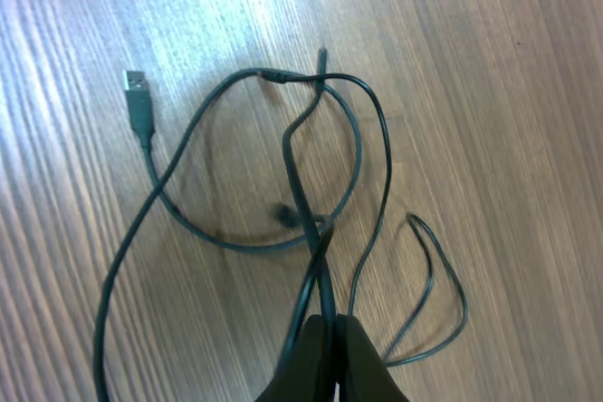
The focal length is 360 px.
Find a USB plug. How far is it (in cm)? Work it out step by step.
Position in the image: (139, 98)
Edge pixels: (134, 71), (146, 146)
Size in pixels = √((146 − 134)² + (146 − 71)²) = 76 px
Actual size ≈ 5.1 cm
Depth = focal length × actual size / size in pixels = 360 × 5.1 / 76 = 24.2 cm
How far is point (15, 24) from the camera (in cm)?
22.3
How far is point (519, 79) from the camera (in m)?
0.342
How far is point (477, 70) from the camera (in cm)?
32.8
